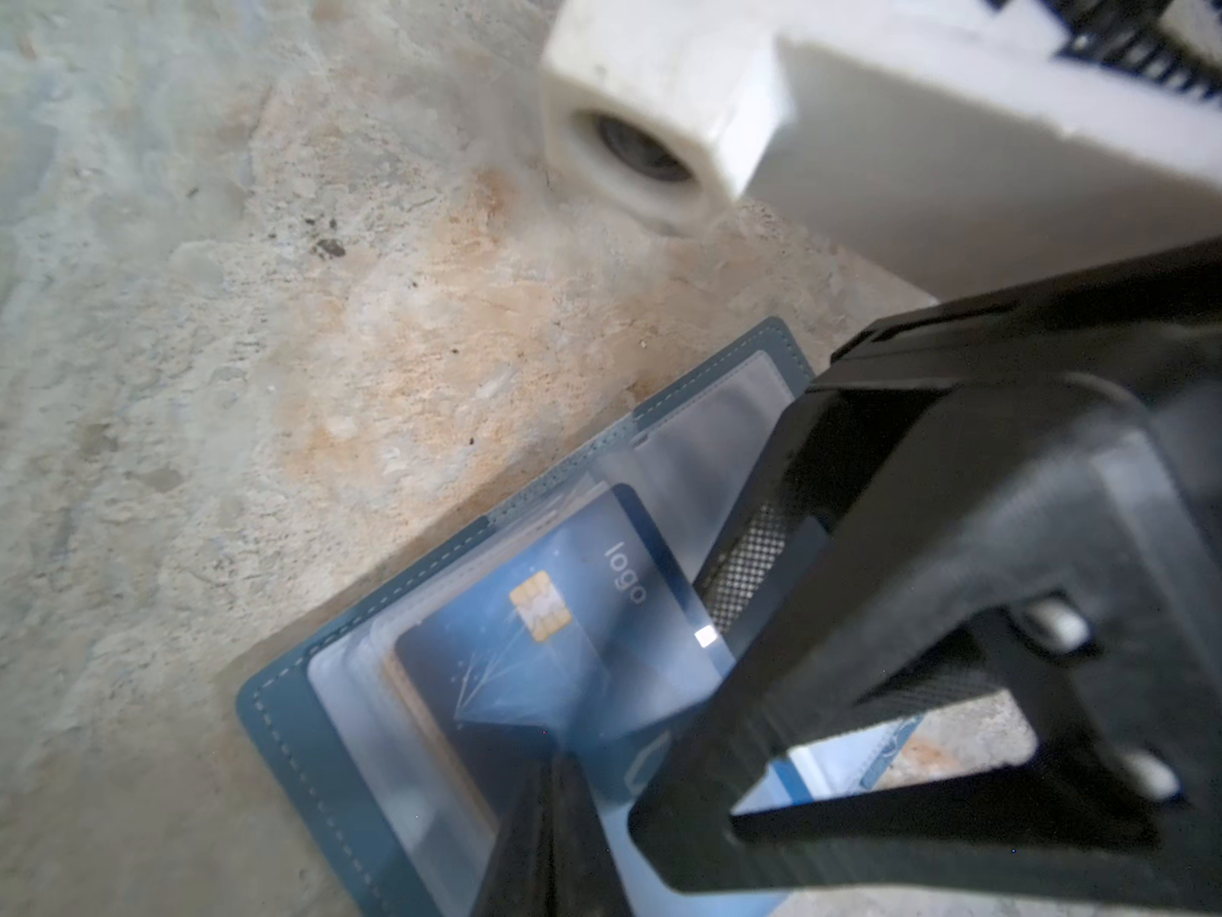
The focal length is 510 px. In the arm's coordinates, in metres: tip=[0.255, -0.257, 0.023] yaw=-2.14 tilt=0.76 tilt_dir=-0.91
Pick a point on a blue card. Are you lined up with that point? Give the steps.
Blue card: pixel (538, 635)
Where the gripper would land, going straight down: (515, 758)
Error right in the image ~ -0.002 m
Error up in the image ~ 0.025 m
Image right, in the arm's axes = (cos(yaw), sin(yaw)) = (cos(-2.14), sin(-2.14)) = (-0.539, -0.842)
Image up, in the arm's axes = (-sin(yaw), cos(yaw)) = (0.842, -0.539)
Move = error right * image right + error up * image up = -0.002 * (-0.539, -0.842) + 0.025 * (0.842, -0.539) = (0.022, -0.012) m
Target = tip + move = (0.255, -0.257) + (0.022, -0.012) = (0.277, -0.269) m
Distance to move = sqrt(0.022**2 + (-0.012)**2) = 0.025 m
Lined up (within 0.02 m)? 0.025 >= 0.02, so no
